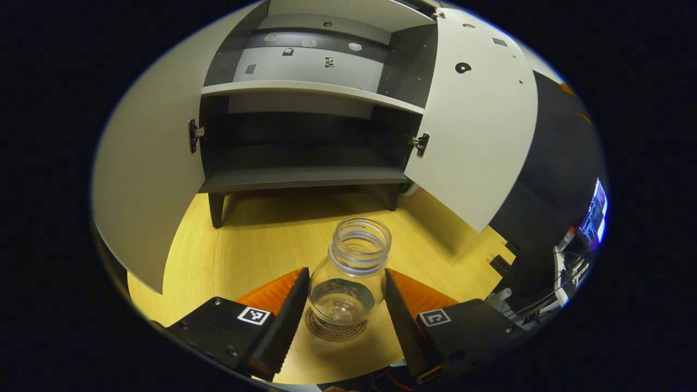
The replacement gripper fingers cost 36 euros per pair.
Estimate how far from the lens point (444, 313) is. 6.2 centimetres
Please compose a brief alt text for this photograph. A robotic gripper holds a transparent jar in front of an open cabinet.
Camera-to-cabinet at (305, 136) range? 48.1 centimetres
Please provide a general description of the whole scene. A gripper with two black and orange fingers is positioned around a clear container on a wooden surface. Behind it stands a small piece of furniture with its pale doors open, revealing a dark interior. The wide-angle view is circular and surrounded by black.
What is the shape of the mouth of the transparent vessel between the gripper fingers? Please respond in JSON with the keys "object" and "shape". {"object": "vessel mouth", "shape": "round"}
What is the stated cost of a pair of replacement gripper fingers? 36 euros
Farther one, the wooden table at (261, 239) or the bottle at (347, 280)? The wooden table
